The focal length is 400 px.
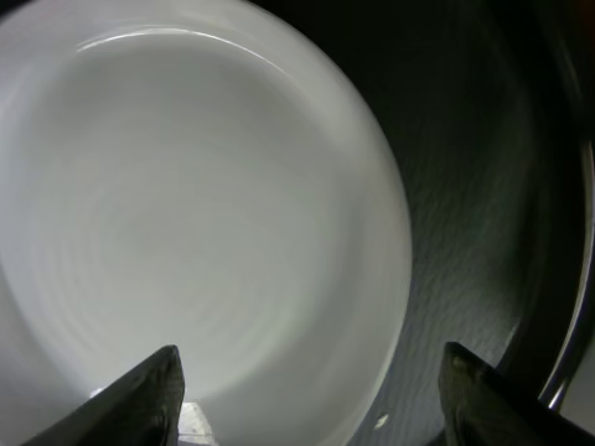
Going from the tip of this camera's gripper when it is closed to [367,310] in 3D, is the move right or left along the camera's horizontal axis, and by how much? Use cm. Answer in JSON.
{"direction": "right", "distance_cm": 2.9}

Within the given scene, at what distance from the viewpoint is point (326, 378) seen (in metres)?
0.196

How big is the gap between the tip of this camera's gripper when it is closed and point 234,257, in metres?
0.092

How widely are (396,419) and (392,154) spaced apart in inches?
5.31

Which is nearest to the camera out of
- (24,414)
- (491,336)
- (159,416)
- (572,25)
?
(159,416)

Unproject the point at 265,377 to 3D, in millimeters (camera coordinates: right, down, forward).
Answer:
(-15, 75, 195)

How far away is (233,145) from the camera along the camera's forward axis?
0.549 feet

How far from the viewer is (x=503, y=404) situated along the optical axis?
63 millimetres

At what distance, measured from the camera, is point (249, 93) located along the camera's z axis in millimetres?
161

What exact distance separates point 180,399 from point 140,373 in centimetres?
2.2

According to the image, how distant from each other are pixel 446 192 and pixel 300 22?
3.52 inches

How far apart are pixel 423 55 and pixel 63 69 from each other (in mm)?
142

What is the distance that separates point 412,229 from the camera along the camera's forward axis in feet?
0.566

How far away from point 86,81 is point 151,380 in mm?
134

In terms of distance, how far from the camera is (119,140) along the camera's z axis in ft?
0.557

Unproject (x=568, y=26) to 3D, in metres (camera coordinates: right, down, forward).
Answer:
(0.102, -0.074, 0.145)

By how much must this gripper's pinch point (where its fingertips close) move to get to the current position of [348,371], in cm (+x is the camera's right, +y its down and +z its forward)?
(2.2, 3.8, 10.0)

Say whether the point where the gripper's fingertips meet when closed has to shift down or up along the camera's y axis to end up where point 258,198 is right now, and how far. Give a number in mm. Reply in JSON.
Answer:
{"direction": "up", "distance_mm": 44}

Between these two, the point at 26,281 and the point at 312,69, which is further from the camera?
the point at 26,281

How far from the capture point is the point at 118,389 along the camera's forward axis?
7.2 cm

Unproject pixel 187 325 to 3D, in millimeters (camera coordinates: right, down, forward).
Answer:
(-51, 47, 189)

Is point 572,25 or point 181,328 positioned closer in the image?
point 572,25

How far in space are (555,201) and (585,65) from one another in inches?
2.12

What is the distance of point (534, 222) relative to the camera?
0.167 meters

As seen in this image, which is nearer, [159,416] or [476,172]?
[159,416]

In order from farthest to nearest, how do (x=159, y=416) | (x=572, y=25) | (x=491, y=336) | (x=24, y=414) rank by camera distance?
(x=24, y=414) > (x=491, y=336) > (x=572, y=25) > (x=159, y=416)

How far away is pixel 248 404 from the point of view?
0.198 meters
